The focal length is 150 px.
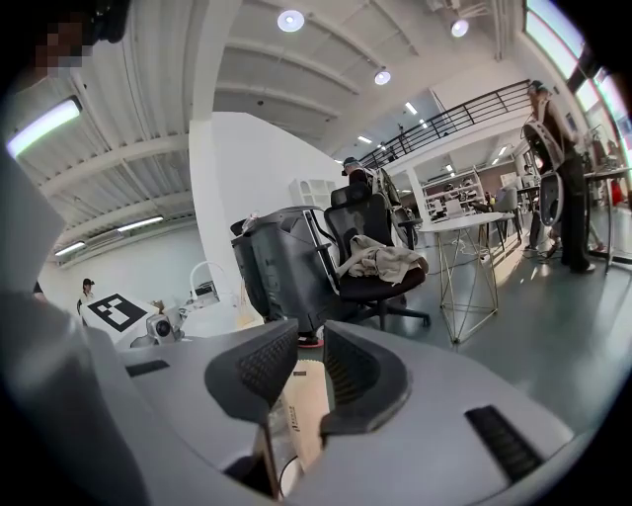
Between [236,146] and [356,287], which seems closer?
[356,287]

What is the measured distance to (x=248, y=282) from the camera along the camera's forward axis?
1.495 m

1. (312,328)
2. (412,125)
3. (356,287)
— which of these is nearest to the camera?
(356,287)

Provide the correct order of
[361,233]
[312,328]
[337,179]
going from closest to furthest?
1. [312,328]
2. [361,233]
3. [337,179]

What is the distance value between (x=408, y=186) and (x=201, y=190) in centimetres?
720.7

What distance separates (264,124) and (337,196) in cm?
268.7

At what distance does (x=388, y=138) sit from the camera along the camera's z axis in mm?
4778

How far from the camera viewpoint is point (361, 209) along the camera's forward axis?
120.2 centimetres

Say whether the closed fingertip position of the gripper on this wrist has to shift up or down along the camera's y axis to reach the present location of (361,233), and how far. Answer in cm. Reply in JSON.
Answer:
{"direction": "up", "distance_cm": 17.7}

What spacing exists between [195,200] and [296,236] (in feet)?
3.162

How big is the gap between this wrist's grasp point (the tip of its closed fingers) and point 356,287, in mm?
833

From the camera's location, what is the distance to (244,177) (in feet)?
7.023

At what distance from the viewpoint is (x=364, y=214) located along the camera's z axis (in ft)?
3.899

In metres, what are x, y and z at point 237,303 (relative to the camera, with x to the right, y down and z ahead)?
(-0.397, 0.292, 0.720)

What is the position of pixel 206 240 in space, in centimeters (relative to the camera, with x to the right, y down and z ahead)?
(-88.7, -7.0, 110.6)

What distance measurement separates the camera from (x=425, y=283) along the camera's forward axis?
1389mm

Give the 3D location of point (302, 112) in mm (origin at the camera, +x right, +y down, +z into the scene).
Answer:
(-361, -5053, 4385)

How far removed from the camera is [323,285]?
1138mm

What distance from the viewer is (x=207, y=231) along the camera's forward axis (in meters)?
1.118

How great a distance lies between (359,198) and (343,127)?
6.166 meters

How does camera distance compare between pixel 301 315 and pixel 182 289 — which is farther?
pixel 182 289

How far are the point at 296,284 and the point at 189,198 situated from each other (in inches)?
134.76

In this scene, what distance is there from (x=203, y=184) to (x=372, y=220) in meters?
1.510

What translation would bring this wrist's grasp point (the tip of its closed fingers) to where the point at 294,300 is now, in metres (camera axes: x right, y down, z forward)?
(-0.120, 0.321, 0.931)

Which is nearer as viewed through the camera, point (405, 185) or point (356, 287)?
point (356, 287)

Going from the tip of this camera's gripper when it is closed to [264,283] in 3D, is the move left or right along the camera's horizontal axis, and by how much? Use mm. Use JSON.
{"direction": "left", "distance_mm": 420}

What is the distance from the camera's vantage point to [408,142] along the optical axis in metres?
4.150
